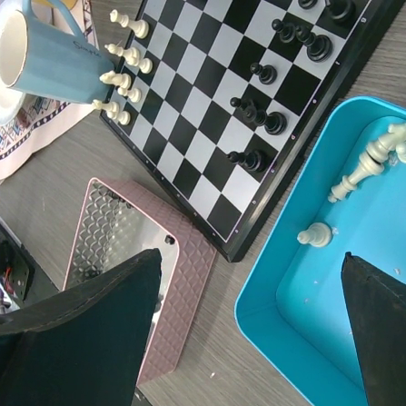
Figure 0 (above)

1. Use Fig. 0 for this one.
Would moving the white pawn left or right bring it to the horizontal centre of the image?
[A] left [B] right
[A]
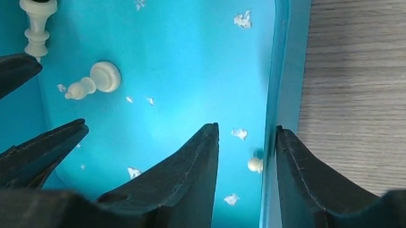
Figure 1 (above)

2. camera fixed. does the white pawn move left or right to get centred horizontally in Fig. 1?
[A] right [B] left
[A]
